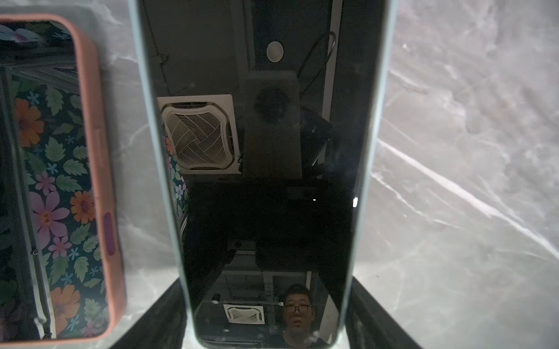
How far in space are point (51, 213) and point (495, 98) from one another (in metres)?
0.248

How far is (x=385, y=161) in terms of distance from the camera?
0.110m

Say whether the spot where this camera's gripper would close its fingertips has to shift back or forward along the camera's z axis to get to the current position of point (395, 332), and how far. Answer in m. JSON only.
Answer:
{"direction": "back", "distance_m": 0.034}

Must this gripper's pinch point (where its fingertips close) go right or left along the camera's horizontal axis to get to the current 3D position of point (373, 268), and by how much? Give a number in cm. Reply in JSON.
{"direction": "right", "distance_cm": 6.3}

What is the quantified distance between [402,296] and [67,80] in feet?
0.701

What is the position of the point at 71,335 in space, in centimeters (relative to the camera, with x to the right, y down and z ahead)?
(-10.7, 8.1, 10.5)

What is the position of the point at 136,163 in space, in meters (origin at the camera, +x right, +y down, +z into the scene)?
(-0.072, -0.007, 0.106)

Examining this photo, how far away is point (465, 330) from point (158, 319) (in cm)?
17.3

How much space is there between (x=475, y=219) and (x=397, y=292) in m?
0.061

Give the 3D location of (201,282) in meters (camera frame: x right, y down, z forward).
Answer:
(-0.030, 0.044, 0.087)

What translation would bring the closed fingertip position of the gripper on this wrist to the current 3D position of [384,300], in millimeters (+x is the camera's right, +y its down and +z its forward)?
(70, 18, 22)

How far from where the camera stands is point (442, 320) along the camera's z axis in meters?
0.119

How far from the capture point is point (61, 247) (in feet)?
0.336

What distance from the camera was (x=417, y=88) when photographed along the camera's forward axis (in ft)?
0.354

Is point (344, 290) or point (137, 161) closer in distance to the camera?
point (344, 290)

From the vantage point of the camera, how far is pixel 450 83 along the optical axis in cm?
10.8

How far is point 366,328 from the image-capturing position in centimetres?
7.1

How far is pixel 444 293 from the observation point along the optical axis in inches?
4.63

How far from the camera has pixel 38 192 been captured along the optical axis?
10.0 centimetres

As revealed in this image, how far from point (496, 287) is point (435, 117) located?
0.105 meters

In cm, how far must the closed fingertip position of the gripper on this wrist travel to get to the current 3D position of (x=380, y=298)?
7.4

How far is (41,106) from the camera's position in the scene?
0.320ft

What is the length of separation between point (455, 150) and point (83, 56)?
20.1cm
